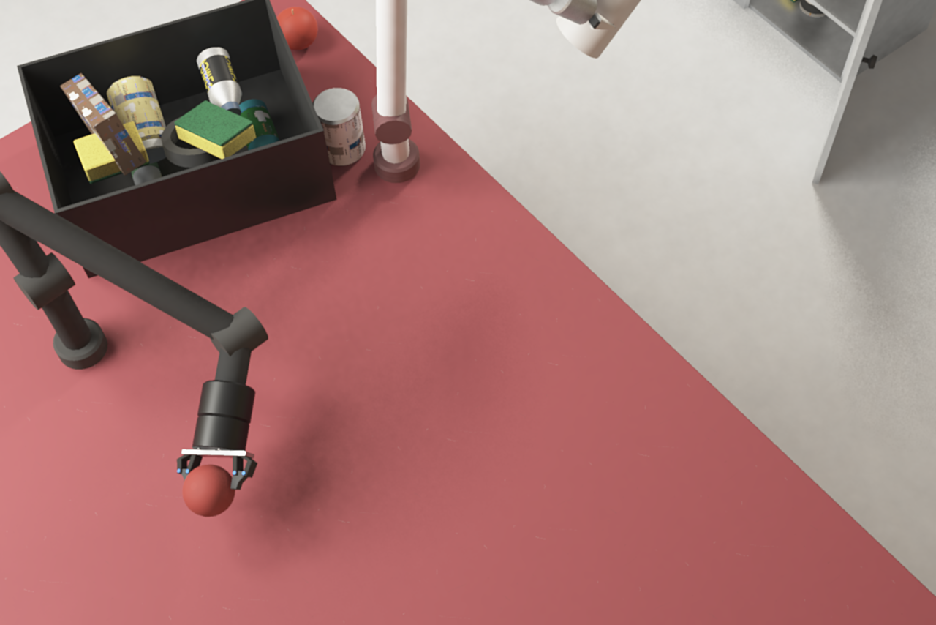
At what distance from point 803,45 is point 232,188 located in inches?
64.00

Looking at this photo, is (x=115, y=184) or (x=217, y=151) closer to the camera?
(x=217, y=151)

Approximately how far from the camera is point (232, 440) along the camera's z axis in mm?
1641

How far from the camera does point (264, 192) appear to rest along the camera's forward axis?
192.0cm

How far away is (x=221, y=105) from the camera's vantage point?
76.42 inches

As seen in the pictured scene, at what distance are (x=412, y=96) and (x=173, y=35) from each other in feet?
3.251

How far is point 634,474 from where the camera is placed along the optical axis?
1741 mm

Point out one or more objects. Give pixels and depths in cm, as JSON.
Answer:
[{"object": "can", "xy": [341, 125], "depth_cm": 194.6}, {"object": "jar", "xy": [140, 110], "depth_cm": 193.9}]

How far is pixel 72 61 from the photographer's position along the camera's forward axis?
1.962m

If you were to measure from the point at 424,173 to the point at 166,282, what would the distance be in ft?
1.689

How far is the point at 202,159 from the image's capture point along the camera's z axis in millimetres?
1898

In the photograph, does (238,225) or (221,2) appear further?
(221,2)

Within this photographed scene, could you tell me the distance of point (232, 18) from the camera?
2.010 meters

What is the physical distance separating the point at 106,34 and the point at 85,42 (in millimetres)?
53

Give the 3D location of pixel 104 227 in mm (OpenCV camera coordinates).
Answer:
(-533, -125, 1850)

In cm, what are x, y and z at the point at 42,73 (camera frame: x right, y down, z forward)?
(-66.0, -37.1, 196.0)

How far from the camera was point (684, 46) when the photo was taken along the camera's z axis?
2983mm

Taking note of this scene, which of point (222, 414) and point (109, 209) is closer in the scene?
point (222, 414)
